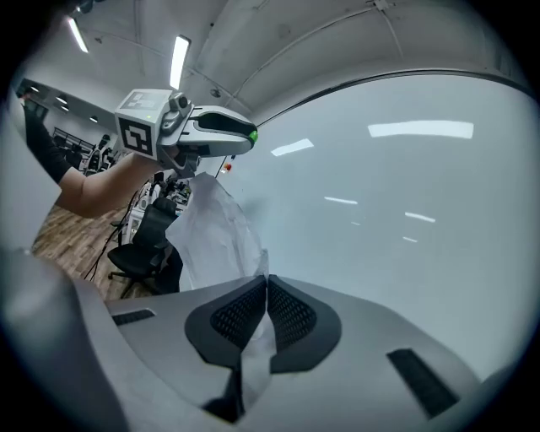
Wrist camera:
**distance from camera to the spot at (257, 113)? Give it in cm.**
About 174.3 cm.

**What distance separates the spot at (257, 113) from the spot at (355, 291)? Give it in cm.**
About 238.5 cm.

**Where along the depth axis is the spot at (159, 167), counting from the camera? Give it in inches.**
About 6.4 in.

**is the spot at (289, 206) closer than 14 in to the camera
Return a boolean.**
True

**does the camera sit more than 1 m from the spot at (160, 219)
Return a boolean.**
True

